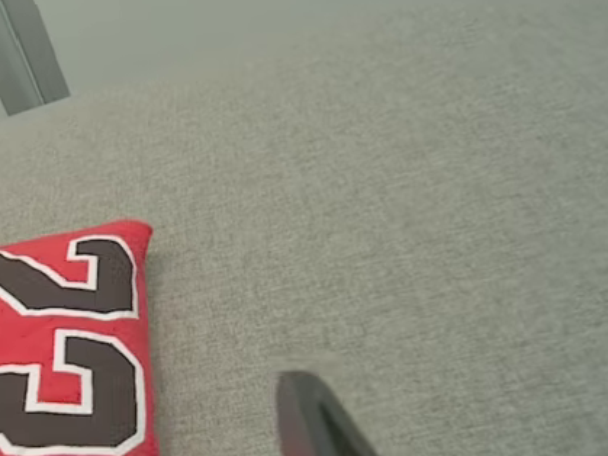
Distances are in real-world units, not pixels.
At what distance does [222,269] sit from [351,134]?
3.43 inches

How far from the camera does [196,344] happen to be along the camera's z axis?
8.76 inches

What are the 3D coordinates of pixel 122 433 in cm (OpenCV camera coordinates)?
(-4.4, 5.2, 17.3)

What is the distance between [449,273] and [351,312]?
0.031 meters

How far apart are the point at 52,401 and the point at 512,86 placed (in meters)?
0.223

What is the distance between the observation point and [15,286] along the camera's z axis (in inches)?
8.19

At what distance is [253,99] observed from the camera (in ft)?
1.160

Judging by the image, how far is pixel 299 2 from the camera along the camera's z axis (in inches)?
29.16

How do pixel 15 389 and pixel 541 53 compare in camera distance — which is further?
pixel 541 53

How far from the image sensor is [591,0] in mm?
373

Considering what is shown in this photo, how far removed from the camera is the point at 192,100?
0.368 meters

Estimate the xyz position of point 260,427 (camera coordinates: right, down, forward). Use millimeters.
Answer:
(-11, 54, 196)

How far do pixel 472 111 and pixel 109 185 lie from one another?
14.5 cm

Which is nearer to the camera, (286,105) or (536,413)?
(536,413)

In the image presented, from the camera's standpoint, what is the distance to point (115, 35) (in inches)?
28.38

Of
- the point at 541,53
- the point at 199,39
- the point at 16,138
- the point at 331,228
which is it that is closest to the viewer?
the point at 331,228

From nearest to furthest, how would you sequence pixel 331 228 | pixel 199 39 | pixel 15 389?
pixel 15 389, pixel 331 228, pixel 199 39

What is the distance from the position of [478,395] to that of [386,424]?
2.4 centimetres

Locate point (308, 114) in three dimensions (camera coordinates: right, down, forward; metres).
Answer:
(0.000, -0.048, 0.328)

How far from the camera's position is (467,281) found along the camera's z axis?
0.754 feet

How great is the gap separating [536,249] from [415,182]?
0.051 m

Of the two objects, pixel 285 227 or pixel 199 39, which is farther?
pixel 199 39

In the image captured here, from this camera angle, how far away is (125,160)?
1.065 feet
